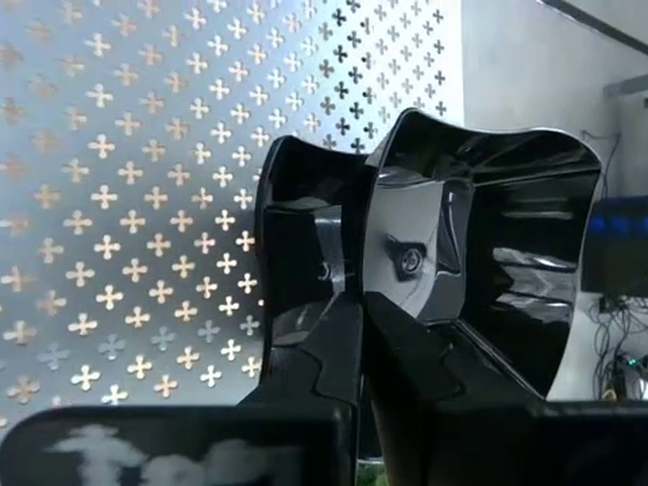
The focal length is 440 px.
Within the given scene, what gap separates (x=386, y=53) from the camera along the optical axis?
20.7 cm

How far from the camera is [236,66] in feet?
0.545

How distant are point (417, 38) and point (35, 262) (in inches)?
7.57

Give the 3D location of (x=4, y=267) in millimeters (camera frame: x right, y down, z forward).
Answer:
(-91, 7, 125)

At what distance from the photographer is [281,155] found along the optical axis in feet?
0.552

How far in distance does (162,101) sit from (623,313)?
9.092ft

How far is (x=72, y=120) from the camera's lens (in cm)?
13.4

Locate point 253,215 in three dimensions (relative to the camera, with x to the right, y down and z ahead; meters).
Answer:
(-0.027, -0.011, 0.169)

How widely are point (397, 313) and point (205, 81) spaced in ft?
0.377

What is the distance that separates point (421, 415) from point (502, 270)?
5.07 inches

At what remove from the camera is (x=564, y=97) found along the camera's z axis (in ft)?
6.856

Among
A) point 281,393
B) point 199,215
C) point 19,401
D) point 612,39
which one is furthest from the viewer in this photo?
point 612,39

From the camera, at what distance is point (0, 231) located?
12.4 centimetres

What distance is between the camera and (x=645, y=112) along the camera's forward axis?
2.563 m

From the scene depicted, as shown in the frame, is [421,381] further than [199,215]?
No

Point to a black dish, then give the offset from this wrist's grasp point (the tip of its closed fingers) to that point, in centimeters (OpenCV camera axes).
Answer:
(493, 245), offset (5.8, -1.8, 7.0)

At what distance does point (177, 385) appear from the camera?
0.152 m

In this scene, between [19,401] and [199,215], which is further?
[199,215]
